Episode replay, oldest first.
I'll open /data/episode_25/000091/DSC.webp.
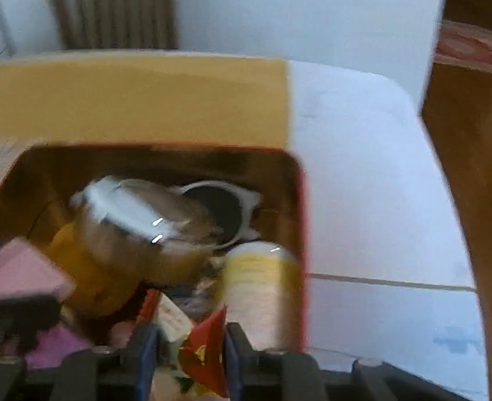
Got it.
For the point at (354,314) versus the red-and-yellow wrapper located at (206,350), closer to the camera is the red-and-yellow wrapper located at (206,350).
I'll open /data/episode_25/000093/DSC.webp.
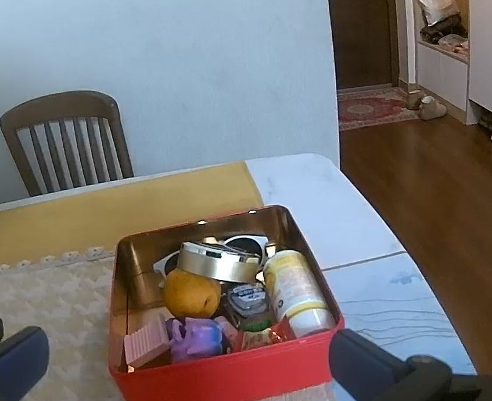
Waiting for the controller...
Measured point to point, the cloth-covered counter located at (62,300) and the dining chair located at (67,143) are 92.4 cm apart.
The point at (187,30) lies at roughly 119.9 cm from the camera.
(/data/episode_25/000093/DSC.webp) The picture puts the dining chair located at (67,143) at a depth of 125.2 cm.
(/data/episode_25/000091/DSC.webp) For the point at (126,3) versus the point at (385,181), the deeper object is the point at (126,3).
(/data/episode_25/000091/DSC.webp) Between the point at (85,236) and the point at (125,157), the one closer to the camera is the point at (85,236).
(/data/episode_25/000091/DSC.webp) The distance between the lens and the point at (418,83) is 118.4 cm.
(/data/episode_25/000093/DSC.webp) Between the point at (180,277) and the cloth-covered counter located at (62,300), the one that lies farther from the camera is the cloth-covered counter located at (62,300).
